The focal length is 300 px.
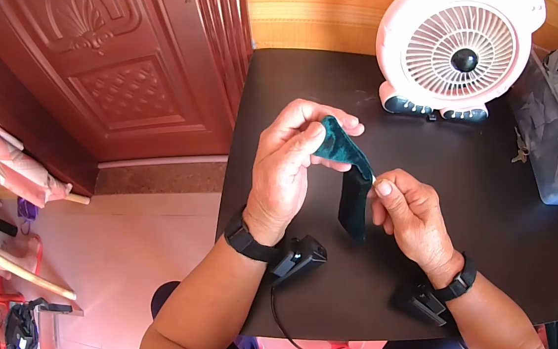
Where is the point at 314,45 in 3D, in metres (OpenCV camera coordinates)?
(0.062, -0.251, 0.545)

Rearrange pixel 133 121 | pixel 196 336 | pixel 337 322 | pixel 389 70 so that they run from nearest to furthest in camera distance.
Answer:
1. pixel 196 336
2. pixel 337 322
3. pixel 389 70
4. pixel 133 121

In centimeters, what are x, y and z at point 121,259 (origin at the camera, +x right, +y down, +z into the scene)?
(-66.6, 32.3, 110.1)

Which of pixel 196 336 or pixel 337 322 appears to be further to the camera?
pixel 337 322

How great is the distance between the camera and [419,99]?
0.45m

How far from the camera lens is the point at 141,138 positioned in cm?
117.3

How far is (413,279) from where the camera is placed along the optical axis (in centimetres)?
36.7

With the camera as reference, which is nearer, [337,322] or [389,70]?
[337,322]

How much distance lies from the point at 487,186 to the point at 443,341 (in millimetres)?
282

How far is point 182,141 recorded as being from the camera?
3.966 feet

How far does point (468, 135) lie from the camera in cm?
47.9

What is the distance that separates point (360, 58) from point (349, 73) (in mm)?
57

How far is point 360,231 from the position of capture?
34.3 centimetres

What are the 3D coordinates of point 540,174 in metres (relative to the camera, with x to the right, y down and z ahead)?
(0.476, -0.020, 0.404)

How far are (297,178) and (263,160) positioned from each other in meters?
0.03

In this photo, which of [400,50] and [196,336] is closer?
[196,336]

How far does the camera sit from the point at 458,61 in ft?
1.16

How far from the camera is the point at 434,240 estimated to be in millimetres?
282

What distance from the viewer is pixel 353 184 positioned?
1.054ft

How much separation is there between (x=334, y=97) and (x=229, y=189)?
8.97 inches

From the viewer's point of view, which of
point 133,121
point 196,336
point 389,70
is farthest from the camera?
point 133,121

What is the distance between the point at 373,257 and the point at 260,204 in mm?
201

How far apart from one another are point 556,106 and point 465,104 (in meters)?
0.17
